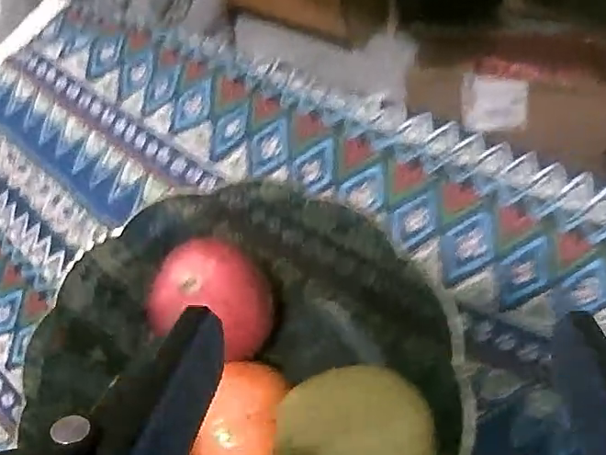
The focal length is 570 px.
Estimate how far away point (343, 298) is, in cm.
30.9
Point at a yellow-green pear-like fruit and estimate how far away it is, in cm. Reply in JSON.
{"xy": [354, 433], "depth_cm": 20.5}
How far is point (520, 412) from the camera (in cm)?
25.6
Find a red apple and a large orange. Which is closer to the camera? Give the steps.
Red apple: pixel (207, 271), depth: about 27.1 cm
Large orange: pixel (232, 446), depth: about 22.9 cm
Compare the depths: 22.9 < 27.1
Closer: large orange
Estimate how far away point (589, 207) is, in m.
0.306
